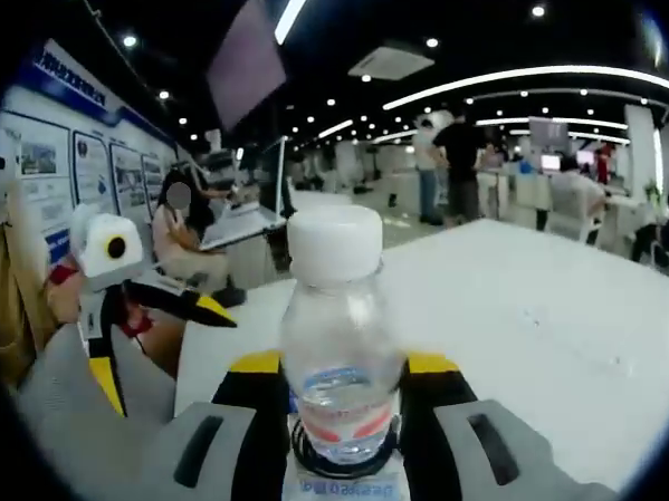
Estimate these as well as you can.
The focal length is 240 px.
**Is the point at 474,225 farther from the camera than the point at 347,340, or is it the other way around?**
the point at 474,225

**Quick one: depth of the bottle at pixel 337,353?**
7.8 centimeters

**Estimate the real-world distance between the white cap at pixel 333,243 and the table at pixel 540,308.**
47.9 centimeters

